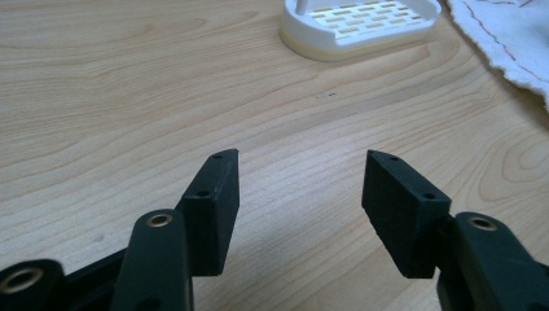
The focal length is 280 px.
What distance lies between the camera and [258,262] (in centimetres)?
12.4

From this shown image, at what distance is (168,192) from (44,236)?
2.02 inches

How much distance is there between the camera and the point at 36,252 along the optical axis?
11.2cm

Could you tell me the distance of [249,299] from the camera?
0.375 ft

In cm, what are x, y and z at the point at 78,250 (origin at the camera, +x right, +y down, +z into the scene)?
(-8.1, 3.9, 11.5)

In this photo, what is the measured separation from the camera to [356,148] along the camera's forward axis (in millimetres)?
174

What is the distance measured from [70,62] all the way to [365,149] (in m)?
0.196

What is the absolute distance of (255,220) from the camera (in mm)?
135

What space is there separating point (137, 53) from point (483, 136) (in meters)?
0.253

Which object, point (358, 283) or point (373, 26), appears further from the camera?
point (373, 26)

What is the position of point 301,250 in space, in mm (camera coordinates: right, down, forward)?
(12, 44, 130)

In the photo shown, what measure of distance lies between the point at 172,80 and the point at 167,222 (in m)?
0.141

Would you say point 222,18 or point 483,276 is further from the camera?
point 222,18

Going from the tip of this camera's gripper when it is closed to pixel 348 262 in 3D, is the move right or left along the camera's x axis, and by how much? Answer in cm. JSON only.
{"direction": "right", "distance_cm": 2.5}

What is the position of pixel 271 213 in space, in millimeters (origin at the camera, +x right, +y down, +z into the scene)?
(-2, 28, 139)

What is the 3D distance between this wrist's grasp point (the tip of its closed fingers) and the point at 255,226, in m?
0.038

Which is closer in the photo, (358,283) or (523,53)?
(358,283)

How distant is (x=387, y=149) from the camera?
7.02 inches

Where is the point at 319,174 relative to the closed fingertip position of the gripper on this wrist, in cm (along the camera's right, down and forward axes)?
(1.5, 0.3, 4.4)

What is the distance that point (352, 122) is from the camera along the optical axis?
18.8 centimetres

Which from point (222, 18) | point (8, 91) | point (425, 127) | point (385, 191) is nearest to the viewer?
point (385, 191)

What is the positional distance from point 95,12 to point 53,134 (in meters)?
0.125

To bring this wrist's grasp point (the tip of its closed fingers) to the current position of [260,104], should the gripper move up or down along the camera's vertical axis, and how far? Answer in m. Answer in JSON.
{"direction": "up", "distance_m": 0.041}

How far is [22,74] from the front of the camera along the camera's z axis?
16.7 cm

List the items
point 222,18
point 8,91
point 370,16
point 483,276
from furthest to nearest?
point 370,16 > point 222,18 > point 8,91 > point 483,276

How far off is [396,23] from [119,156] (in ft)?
0.847

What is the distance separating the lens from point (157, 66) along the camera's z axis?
190 millimetres
